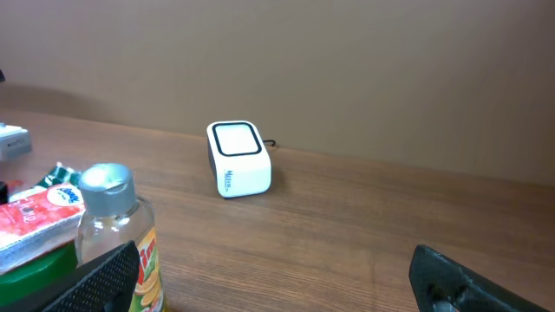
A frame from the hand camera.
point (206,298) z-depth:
11.3 inches.
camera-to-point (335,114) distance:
23.4 inches.
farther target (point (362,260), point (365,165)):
Point (365,165).
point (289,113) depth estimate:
24.2 inches.
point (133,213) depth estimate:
7.6 inches.
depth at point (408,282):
12.8 inches.
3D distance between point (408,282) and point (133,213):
12.0 inches.
